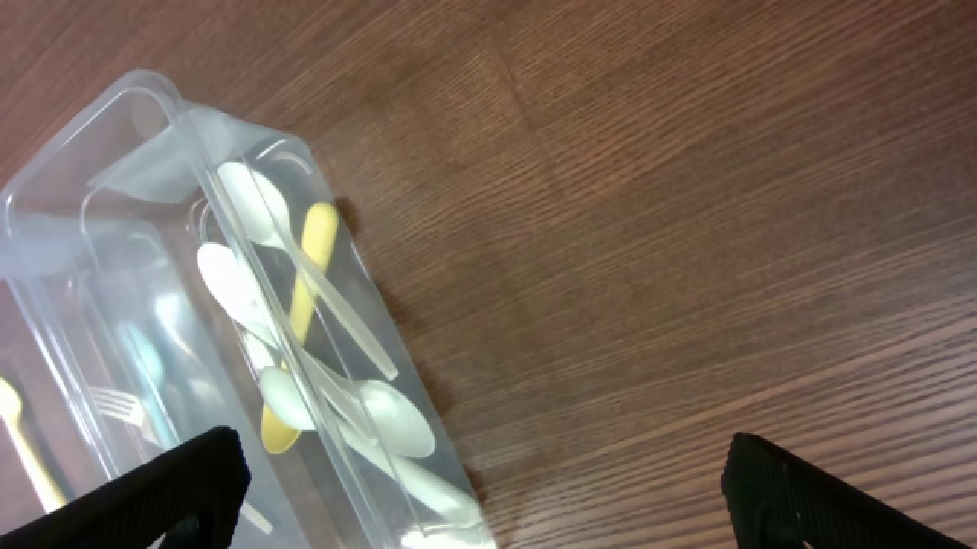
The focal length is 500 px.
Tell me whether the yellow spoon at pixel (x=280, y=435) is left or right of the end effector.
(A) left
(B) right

(A) left

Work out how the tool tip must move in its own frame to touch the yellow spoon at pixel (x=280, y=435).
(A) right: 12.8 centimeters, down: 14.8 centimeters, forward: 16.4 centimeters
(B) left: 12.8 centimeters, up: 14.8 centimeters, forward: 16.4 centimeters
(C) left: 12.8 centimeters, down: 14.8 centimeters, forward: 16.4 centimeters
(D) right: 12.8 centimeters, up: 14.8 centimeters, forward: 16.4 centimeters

(C) left: 12.8 centimeters, down: 14.8 centimeters, forward: 16.4 centimeters

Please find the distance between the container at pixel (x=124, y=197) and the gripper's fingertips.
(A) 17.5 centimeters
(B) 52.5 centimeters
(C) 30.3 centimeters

(C) 30.3 centimeters

